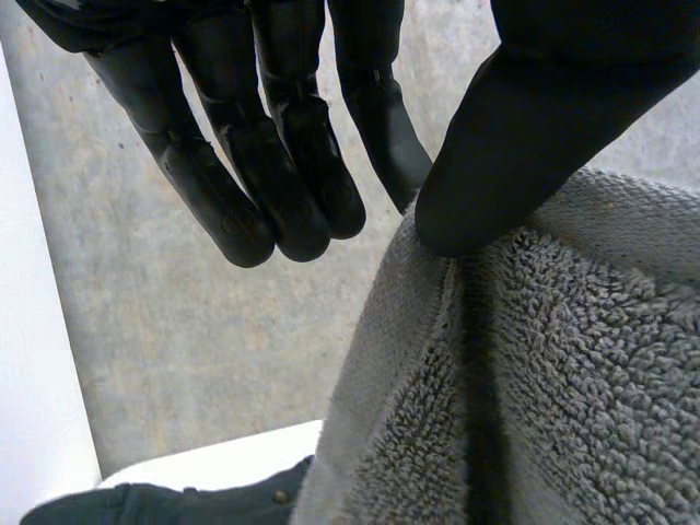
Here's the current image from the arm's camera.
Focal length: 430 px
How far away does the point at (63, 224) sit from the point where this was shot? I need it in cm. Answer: Around 60.8 cm
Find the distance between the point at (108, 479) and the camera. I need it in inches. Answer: Around 24.8 in
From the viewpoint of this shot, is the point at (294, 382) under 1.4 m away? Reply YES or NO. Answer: YES
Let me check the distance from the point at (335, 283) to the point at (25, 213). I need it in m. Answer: Around 0.437 m
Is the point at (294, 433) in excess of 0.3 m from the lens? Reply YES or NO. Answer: YES
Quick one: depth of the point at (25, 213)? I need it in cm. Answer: Around 57.1 cm
